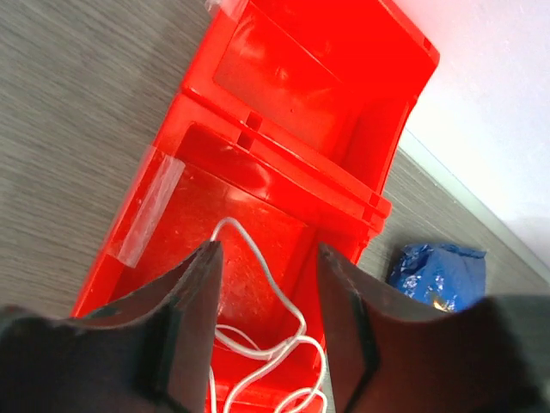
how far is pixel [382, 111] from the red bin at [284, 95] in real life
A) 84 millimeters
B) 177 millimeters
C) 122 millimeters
A)
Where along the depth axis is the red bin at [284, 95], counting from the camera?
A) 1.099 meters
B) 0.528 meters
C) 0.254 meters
C)
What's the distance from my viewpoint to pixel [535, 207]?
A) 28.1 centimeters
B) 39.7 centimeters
B)
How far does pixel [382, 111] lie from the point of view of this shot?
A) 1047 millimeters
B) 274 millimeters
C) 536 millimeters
B)
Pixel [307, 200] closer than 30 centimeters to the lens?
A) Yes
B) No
A)
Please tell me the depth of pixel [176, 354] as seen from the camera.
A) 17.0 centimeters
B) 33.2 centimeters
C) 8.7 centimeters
C)
